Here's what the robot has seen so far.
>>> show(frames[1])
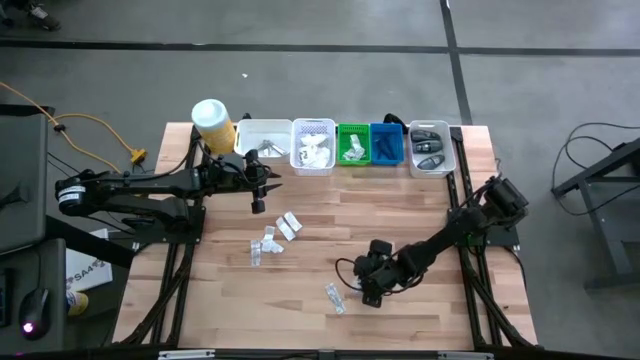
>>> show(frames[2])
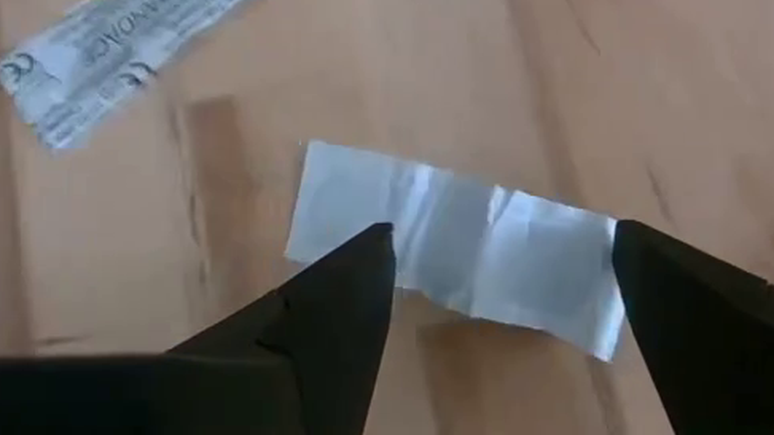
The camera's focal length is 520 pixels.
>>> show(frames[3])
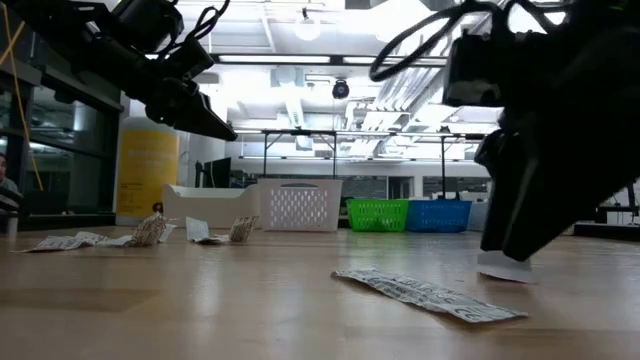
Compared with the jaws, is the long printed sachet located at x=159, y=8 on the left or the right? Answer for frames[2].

Left

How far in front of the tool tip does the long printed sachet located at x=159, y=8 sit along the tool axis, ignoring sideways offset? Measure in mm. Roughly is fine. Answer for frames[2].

36 mm

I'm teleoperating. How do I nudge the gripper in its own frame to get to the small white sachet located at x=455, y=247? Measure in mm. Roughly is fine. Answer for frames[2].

Left: 13 mm, then down: 4 mm, then forward: 4 mm

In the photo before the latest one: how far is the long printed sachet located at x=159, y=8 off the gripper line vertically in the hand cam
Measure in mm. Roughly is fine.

Up: 44 mm

